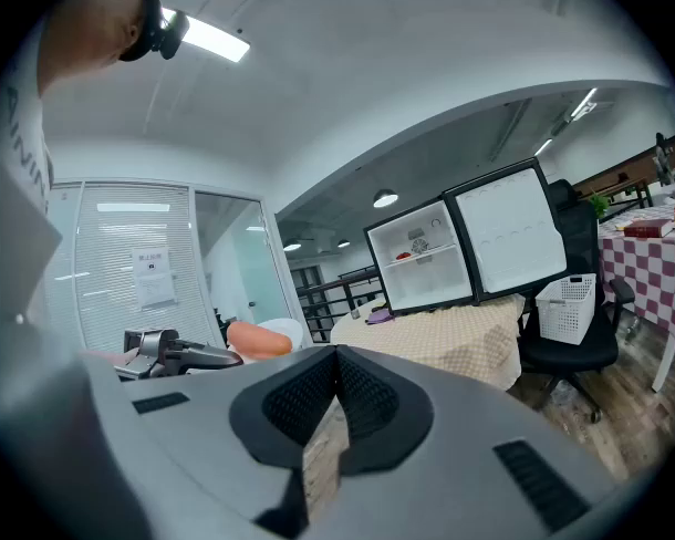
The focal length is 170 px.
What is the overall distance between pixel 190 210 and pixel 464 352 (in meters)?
2.126

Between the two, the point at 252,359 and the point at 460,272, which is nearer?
the point at 252,359

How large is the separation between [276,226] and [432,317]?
204.5 centimetres

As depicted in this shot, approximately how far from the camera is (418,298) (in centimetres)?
78.3

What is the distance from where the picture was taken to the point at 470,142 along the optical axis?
80.26 inches

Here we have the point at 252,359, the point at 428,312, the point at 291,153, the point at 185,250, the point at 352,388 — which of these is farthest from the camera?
the point at 291,153

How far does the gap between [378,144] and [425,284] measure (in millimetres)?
1361

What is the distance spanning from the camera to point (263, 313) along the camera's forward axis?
218.1 cm

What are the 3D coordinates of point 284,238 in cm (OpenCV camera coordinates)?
(-126.9, -76.1, 390.8)

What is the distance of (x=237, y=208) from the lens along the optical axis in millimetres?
1862

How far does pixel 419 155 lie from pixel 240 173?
2.939 metres

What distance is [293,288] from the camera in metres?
2.047

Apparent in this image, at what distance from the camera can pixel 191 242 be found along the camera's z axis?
4.040 feet

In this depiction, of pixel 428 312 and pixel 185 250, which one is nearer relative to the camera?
pixel 428 312

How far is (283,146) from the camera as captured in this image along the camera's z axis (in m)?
2.009

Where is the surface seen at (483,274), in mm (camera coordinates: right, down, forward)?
(522, 19, 490)

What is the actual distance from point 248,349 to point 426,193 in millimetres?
4394

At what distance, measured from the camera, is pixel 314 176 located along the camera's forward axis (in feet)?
5.780

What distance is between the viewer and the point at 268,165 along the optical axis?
2203 millimetres

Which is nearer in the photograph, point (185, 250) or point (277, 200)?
point (185, 250)

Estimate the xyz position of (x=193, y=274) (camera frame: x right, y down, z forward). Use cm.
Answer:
(-125.7, 4.5, 119.8)

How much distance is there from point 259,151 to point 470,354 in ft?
10.271

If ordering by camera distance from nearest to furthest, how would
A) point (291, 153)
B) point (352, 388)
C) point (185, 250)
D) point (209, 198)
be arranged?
point (352, 388)
point (185, 250)
point (209, 198)
point (291, 153)
